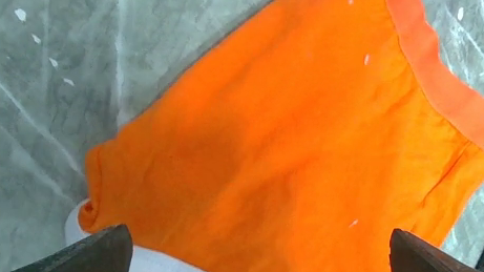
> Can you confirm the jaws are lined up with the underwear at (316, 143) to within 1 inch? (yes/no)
No
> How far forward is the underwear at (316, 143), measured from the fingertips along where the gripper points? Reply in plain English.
It's 3.3 inches.
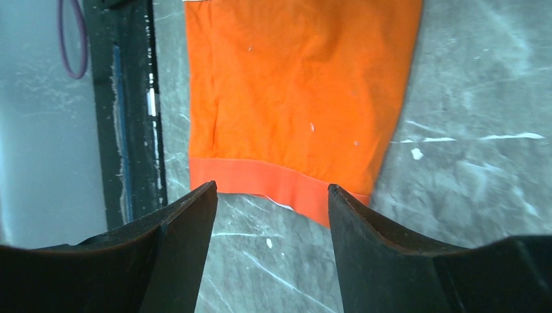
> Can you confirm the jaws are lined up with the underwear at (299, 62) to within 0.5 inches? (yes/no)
No
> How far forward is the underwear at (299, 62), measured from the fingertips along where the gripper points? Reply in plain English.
It's 4.0 inches.
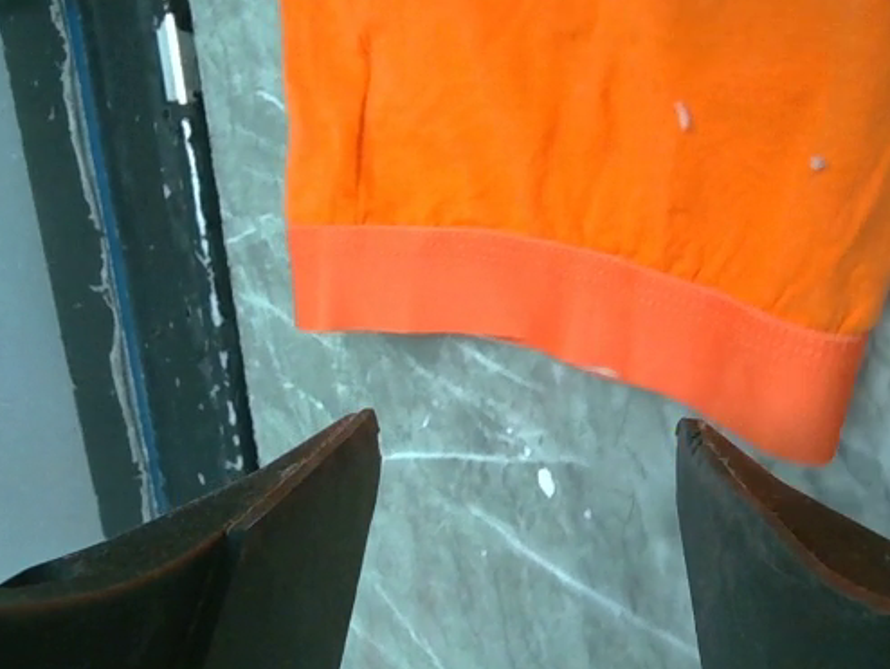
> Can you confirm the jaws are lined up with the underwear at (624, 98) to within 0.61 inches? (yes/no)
No
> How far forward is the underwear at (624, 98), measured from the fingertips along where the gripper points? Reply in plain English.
It's 2.8 inches.
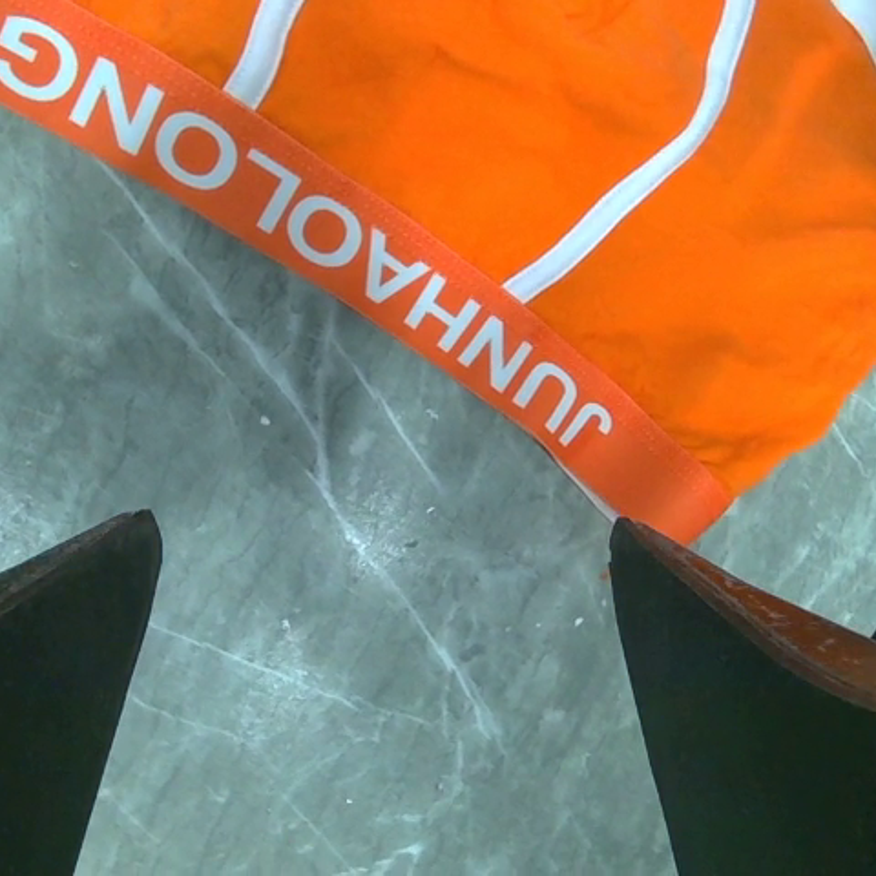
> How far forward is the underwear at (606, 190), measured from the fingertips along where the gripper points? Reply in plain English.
It's 5.0 inches.
